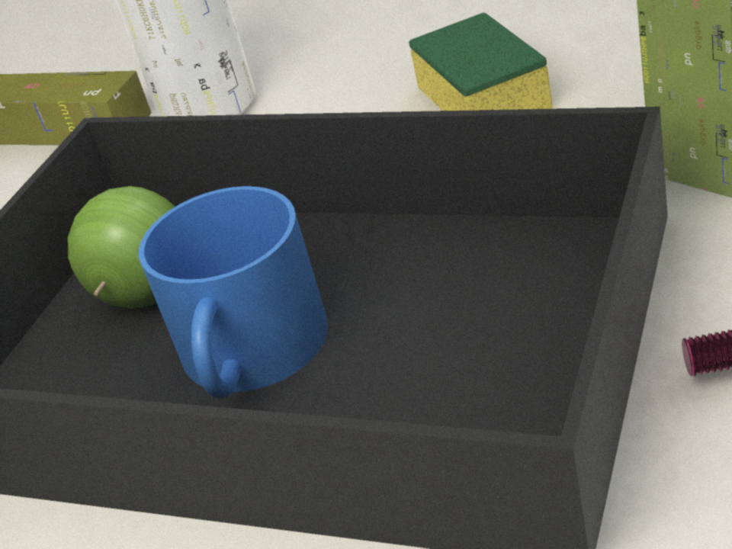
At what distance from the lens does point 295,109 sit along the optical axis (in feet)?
2.952

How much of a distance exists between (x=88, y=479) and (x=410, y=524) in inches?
6.73

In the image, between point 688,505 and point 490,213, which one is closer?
point 688,505

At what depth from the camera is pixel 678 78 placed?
673mm

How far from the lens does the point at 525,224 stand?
714 mm

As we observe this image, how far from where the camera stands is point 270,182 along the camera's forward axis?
769 millimetres

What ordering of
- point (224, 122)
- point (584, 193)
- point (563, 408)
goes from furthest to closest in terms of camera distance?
point (224, 122)
point (584, 193)
point (563, 408)

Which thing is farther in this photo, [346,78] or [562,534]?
[346,78]

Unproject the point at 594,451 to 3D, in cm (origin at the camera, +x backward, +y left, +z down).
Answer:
(-50.6, -9.8, 7.6)

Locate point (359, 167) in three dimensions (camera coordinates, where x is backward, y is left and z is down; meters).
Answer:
(-0.737, 0.004, -0.067)

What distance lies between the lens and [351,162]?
737mm

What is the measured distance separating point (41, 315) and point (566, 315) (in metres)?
0.332

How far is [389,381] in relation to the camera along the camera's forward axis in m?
0.627

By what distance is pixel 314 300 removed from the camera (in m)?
0.652

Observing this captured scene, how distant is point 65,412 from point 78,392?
12.0 centimetres

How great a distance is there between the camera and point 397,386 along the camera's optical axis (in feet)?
2.044

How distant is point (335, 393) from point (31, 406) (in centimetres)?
15.8

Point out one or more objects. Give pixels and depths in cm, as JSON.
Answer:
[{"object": "sponge", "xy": [479, 68], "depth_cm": 80.4}]
